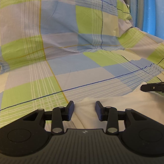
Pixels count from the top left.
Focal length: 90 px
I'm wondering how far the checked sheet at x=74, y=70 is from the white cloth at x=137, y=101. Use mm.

Around 209 mm.

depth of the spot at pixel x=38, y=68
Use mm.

Depth: 306 mm.

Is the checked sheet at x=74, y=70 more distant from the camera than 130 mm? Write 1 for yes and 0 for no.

1

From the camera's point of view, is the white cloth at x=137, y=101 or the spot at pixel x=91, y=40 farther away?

The spot at pixel x=91, y=40 lies farther out.

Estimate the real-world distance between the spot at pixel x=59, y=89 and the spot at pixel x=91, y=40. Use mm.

The distance is about 345 mm.

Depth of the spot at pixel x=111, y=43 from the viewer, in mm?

I'd say 553 mm.

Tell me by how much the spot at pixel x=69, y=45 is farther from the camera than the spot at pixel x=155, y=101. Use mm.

Close to 231 mm.

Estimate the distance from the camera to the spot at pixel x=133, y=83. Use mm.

264 mm or so.

